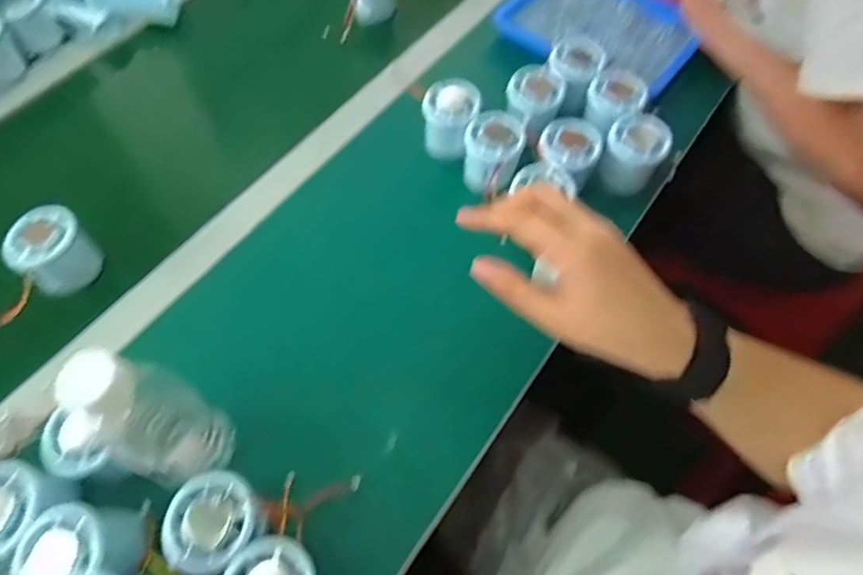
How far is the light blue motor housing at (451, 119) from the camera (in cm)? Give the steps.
Edges: (451, 78), (451, 161)
Physical size ≈ 8.6 cm
Apparent size = 161 - 78 = 83 px
Focal length ≈ 560 px
Distance = focal length × physical size / apparent size = 560 × 8.6 / 83 = 58.0 cm
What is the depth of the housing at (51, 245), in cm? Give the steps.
Edges: (22, 215), (78, 292)
Physical size ≈ 8.5 cm
Apparent size = √((78 - 22)² + (292 - 215)²) = 95 px
Distance = focal length × physical size / apparent size = 560 × 8.5 / 95 = 50.1 cm
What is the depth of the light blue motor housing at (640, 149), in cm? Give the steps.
Edges: (635, 112), (634, 194)
Physical size ≈ 8.2 cm
Apparent size = √((635 - 634)² + (194 - 112)²) = 82 px
Distance = focal length × physical size / apparent size = 560 × 8.2 / 82 = 56.0 cm
